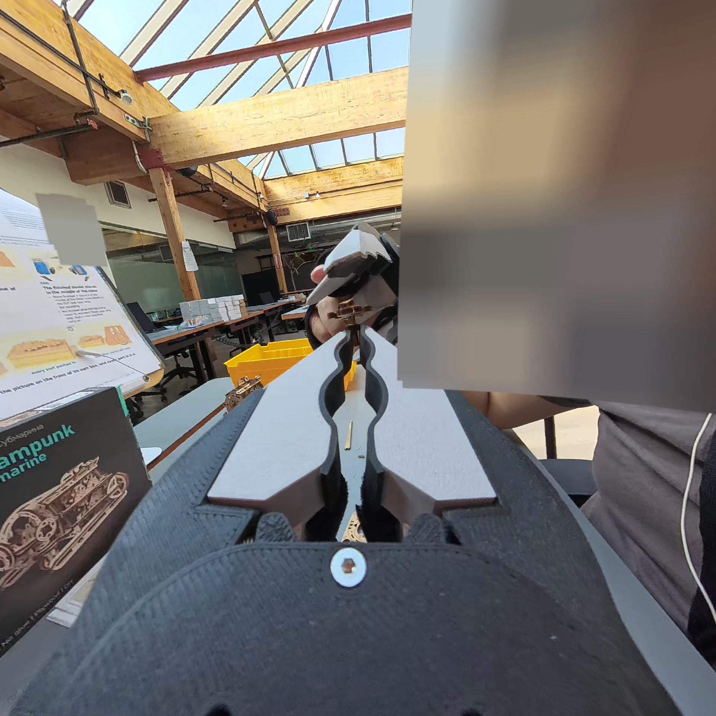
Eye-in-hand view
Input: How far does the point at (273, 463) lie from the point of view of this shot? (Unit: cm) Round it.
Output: About 7 cm from the camera.
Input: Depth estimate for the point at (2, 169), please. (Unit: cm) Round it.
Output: Roughly 347 cm.
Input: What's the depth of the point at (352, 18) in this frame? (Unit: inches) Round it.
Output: The point at (352, 18) sits about 190 in away.
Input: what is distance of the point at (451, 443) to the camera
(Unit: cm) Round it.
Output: It's about 8 cm away.
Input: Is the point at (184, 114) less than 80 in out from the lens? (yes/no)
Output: no
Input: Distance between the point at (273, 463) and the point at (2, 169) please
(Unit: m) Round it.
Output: Somewhere around 5.76 m.
